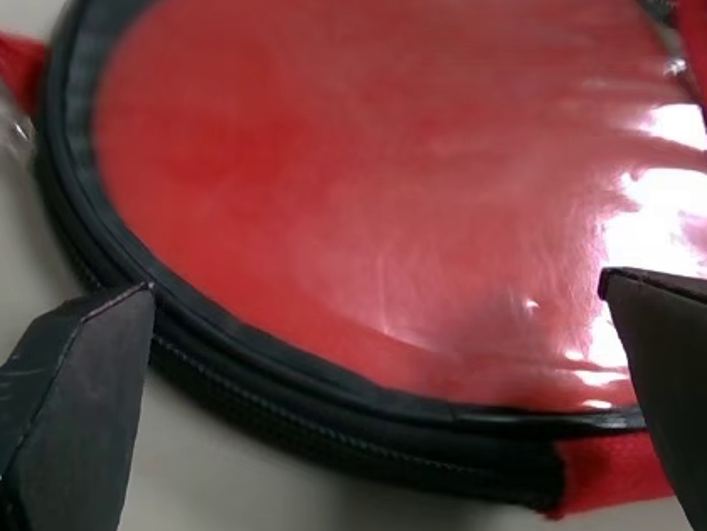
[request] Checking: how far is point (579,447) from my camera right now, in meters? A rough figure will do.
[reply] 0.10 meters.
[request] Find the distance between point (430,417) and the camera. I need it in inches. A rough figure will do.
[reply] 4 inches.
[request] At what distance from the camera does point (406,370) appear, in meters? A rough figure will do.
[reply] 0.11 meters.
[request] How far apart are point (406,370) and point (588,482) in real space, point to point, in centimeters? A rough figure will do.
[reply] 3 centimeters.
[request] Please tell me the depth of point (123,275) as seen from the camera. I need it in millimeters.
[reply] 109 millimeters.
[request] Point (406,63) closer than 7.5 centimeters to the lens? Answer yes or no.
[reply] No.
